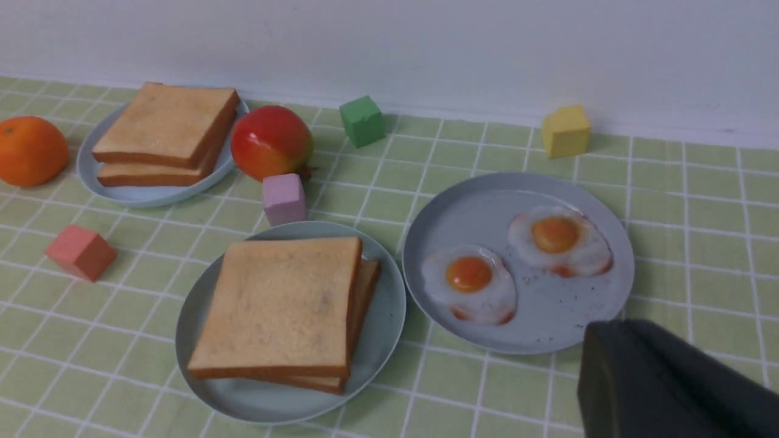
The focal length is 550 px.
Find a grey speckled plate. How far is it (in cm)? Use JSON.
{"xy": [466, 216], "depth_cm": 51.0}
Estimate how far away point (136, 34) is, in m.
0.654
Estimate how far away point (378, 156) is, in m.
0.583
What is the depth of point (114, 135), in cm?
59.1
